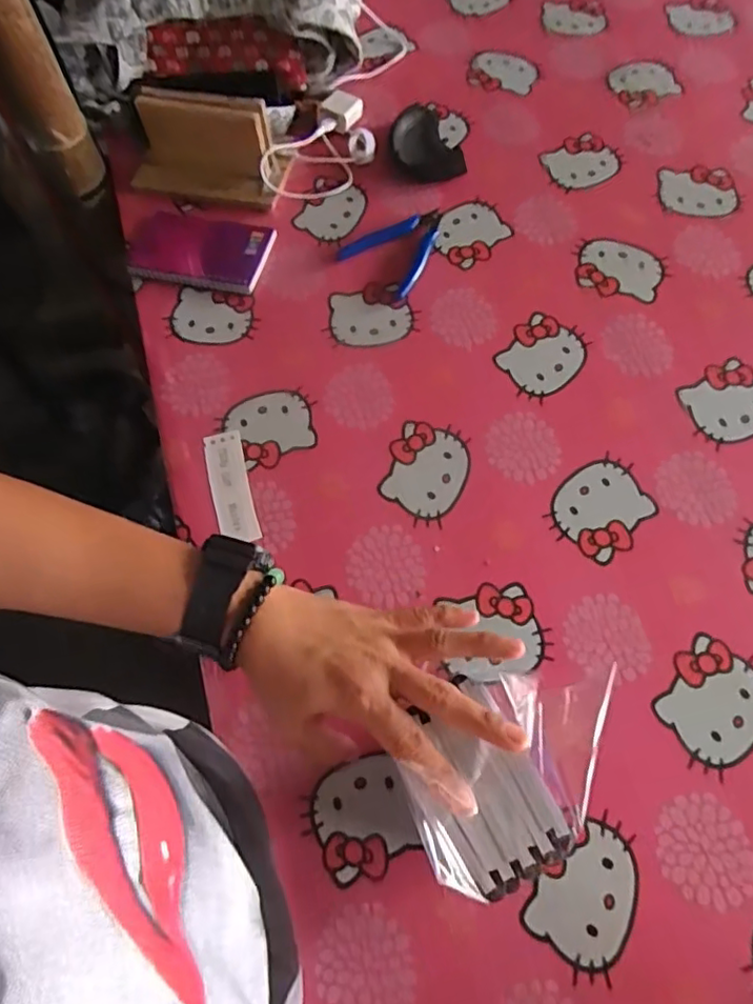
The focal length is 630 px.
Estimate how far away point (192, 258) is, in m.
0.633
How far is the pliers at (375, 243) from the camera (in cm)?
63.3
